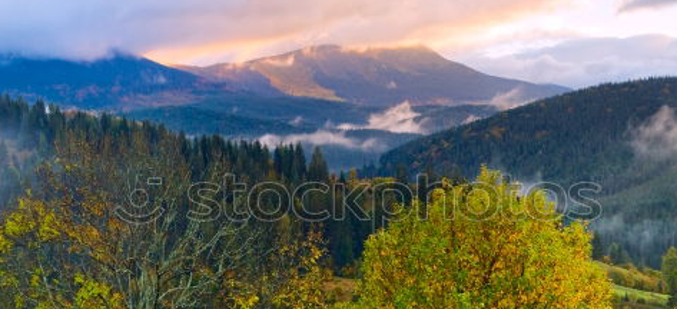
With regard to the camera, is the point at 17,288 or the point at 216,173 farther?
the point at 216,173

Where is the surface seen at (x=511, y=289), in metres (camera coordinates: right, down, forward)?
(6.79, 5.33, 28.05)

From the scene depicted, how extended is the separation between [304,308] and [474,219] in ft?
28.7

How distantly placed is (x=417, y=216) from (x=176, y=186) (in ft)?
37.3

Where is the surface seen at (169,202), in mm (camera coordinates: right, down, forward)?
(-7832, 2291, 33959)

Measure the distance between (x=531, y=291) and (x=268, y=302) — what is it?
11931 mm

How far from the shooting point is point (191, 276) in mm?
32720

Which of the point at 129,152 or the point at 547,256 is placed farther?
the point at 129,152

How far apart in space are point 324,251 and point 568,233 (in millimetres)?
11055

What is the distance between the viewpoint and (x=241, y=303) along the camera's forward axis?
31037 mm

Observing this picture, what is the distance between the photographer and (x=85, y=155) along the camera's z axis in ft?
109

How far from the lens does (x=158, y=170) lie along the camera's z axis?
35.2m

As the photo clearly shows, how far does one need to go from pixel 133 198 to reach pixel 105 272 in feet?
13.0

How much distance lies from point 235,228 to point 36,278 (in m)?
11.1

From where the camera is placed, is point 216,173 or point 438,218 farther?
point 216,173

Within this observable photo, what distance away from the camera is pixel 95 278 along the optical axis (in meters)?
33.8

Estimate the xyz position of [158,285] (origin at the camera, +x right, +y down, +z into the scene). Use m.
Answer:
(-8.09, 5.93, 32.58)

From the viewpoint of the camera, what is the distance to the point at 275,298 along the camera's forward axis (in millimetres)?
31464

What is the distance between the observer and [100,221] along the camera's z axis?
107 ft

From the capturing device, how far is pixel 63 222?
3096 cm

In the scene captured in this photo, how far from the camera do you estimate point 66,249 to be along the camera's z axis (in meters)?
32.9
